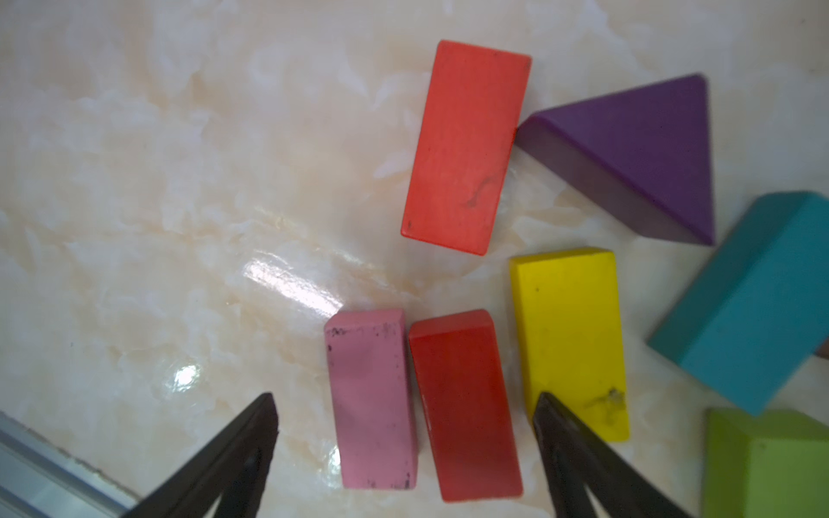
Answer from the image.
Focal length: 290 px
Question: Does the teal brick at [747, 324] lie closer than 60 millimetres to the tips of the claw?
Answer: No

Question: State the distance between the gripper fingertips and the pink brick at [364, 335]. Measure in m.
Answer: It measures 0.028 metres.

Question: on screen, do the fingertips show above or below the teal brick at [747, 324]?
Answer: In the photo, the fingertips are below the teal brick at [747, 324].

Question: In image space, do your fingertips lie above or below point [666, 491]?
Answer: In the camera image, the fingertips are above point [666, 491].

